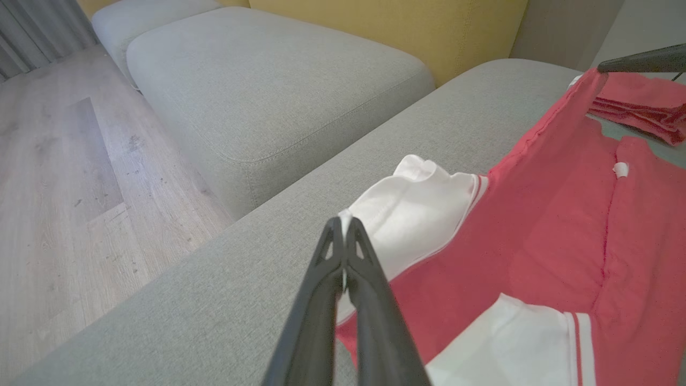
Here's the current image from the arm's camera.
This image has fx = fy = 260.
Q: From where the camera sits, does the yellow backrest at (386, 27) lie nearer than the spot at pixel (389, 314)? Reply YES or NO.
A: NO
Q: Is the spot at pixel (234, 350) less than 500 millimetres from the camera? Reply YES or NO.
A: YES
Q: distance camera the spot at pixel (477, 369)
In millimetres, please. Just the number.
A: 177
